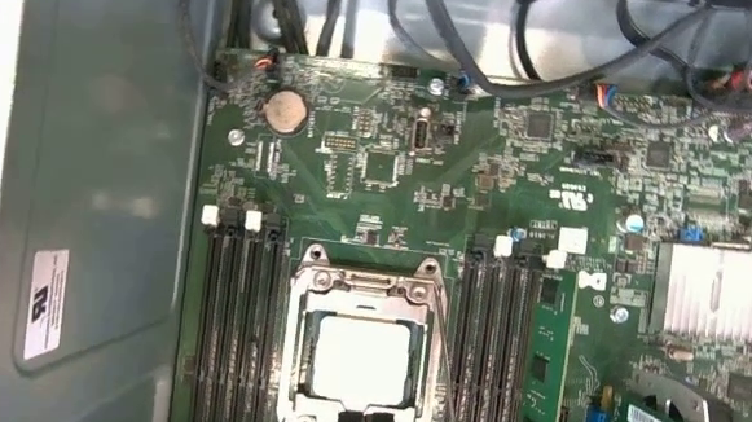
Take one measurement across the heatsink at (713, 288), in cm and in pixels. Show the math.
Actual span ≈ 4.1 cm
Edges: (707, 337), (718, 249)
Apparent span = √((718 − 707)² + (337 − 249)²) = 89 px
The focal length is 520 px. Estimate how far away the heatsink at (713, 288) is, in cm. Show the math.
Distance from the camera = focal length × actual span ÷ apparent span = 520 × 4.1 ÷ 89 = 24.0 cm
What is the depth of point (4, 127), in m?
0.106
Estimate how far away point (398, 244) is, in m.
0.250
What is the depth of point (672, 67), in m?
0.253
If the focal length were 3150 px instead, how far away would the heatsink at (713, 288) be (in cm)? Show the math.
Distance from the camera = focal length × actual span ÷ apparent span = 3150 × 4.1 ÷ 89 = 145.1 cm
